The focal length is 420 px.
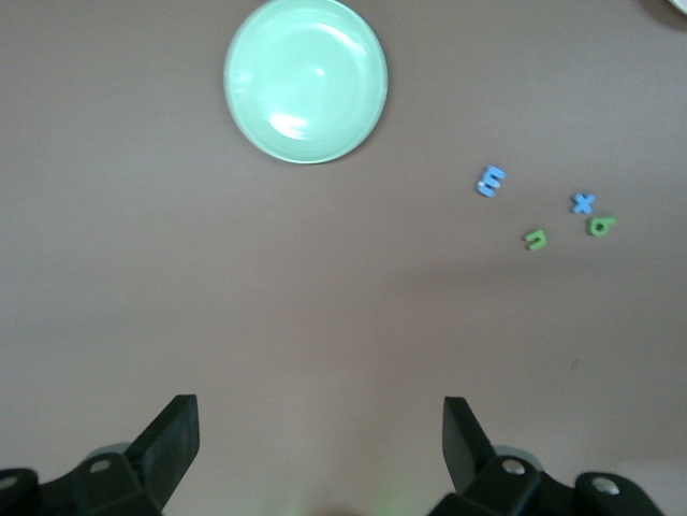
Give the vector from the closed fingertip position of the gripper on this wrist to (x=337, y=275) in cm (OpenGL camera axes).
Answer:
(-0.3, 4.4, -43.1)

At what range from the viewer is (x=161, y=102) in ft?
1.810

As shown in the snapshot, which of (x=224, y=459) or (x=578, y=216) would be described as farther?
(x=224, y=459)

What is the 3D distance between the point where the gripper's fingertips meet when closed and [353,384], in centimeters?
48.2

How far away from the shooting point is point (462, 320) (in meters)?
0.605

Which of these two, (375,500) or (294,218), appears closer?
(294,218)

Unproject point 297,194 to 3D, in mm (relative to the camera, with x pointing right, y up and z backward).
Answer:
(-67, 94, -572)

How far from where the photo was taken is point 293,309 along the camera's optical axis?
60.8cm

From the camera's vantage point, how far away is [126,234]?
59.0cm

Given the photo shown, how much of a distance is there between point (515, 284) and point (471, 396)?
18.3 cm

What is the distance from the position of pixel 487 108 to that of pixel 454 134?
0.177 feet

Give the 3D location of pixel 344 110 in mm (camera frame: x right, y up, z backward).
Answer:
(-4, 199, -543)

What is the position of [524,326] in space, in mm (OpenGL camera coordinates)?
(259, -93, -604)

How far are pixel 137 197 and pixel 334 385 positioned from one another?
0.393m

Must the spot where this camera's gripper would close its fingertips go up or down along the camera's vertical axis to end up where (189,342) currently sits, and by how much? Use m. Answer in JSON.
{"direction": "down", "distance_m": 0.057}

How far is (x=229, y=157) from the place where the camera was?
564mm

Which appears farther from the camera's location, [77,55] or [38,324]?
[38,324]

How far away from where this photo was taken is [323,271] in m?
0.595

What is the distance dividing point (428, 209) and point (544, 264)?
184mm

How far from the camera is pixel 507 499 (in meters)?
0.092

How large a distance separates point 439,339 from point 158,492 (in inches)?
20.69

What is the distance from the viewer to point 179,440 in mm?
135

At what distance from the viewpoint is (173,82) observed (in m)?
0.546

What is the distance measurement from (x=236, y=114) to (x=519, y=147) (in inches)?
14.65

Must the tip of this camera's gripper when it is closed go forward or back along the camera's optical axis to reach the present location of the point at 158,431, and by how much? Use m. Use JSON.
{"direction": "back", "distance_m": 0.043}
